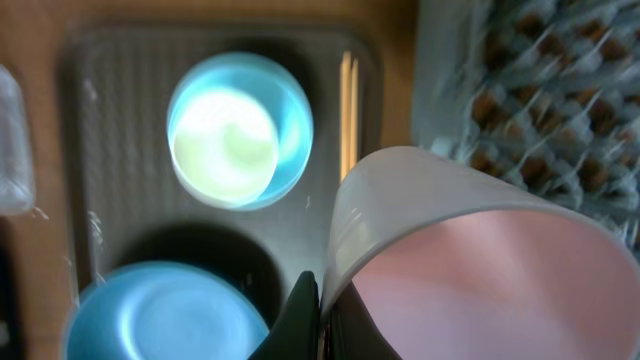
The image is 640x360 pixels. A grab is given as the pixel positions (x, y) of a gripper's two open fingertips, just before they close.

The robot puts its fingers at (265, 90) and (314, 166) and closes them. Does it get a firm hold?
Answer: No

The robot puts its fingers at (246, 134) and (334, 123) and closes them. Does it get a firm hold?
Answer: Yes

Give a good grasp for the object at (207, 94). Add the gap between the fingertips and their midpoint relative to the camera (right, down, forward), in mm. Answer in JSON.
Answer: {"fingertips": [[233, 58], [244, 119]], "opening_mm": 55, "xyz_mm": [-71, -81, 294]}

